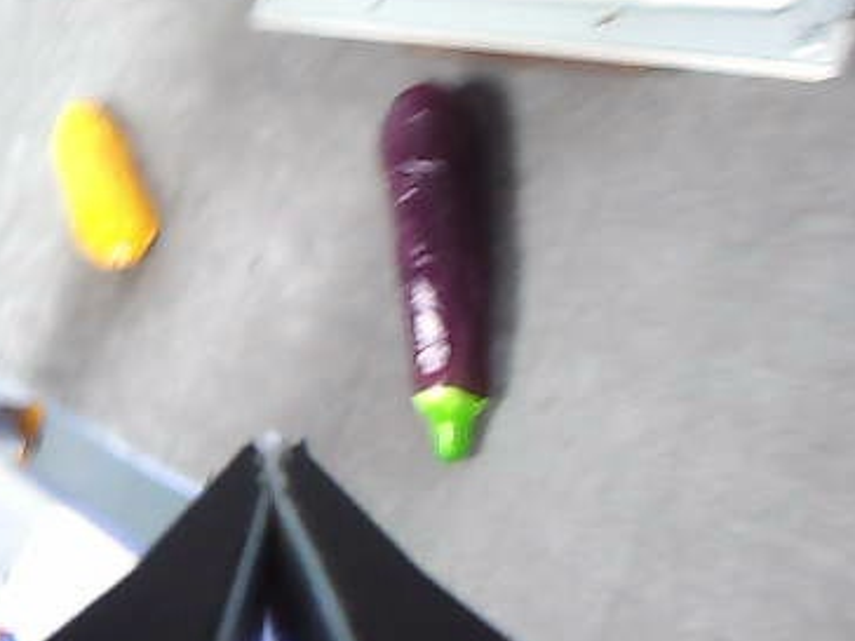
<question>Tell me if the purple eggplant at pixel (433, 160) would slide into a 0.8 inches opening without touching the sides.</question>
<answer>no</answer>
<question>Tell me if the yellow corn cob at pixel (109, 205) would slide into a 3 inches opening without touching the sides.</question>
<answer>yes</answer>
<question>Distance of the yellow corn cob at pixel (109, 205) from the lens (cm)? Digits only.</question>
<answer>60.7</answer>
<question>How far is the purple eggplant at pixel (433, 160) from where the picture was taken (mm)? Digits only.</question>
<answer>460</answer>
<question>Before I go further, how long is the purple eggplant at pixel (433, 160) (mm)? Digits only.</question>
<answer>163</answer>
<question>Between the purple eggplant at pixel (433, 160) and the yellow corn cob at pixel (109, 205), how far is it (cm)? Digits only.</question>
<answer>22.1</answer>
